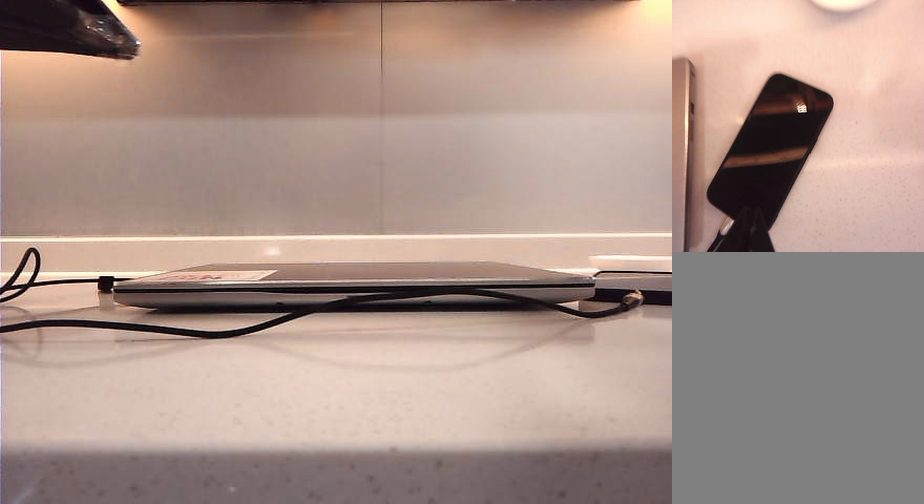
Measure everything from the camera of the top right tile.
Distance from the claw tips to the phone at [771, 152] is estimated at 16 cm.
